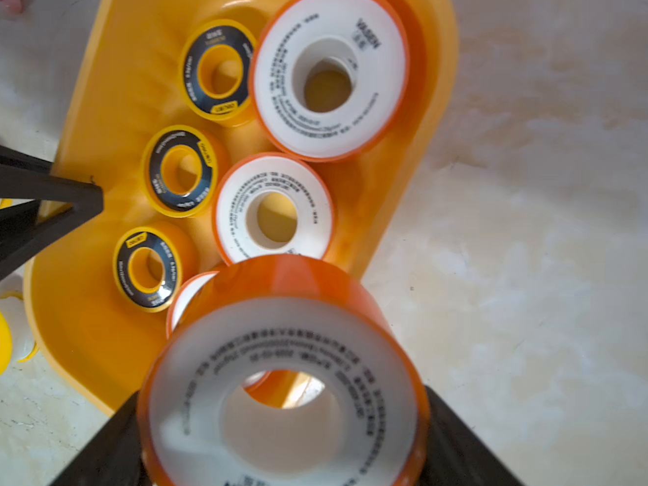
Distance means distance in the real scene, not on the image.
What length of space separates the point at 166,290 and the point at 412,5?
0.198 meters

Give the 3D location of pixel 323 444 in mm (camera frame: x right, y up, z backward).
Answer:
(-1, -55, -102)

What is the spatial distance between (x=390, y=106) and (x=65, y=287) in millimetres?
209

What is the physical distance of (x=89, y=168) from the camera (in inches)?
6.90

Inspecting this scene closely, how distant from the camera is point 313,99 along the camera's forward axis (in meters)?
0.181

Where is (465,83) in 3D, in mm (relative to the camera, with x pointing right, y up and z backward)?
(76, 82, -189)

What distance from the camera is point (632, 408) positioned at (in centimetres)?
20.0

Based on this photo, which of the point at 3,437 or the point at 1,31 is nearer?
the point at 1,31

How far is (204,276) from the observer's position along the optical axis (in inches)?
7.94

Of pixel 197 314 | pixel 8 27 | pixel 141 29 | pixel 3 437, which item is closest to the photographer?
pixel 197 314

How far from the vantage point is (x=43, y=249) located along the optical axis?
159 mm

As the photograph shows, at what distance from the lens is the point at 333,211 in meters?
0.183

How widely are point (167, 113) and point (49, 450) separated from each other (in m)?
0.289

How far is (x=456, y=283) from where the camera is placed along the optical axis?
0.203 m

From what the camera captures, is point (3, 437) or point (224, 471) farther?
point (3, 437)

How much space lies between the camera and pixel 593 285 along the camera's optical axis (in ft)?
0.639

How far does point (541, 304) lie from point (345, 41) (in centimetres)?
16.5

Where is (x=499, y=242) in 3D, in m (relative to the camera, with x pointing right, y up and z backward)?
(0.094, 0.001, -0.198)

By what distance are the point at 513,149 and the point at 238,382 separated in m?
0.180

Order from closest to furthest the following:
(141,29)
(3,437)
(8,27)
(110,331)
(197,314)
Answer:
(197,314) → (141,29) → (110,331) → (8,27) → (3,437)

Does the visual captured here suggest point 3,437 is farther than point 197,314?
Yes

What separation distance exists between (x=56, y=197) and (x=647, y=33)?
30.4cm

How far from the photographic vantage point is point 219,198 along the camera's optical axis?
187 mm
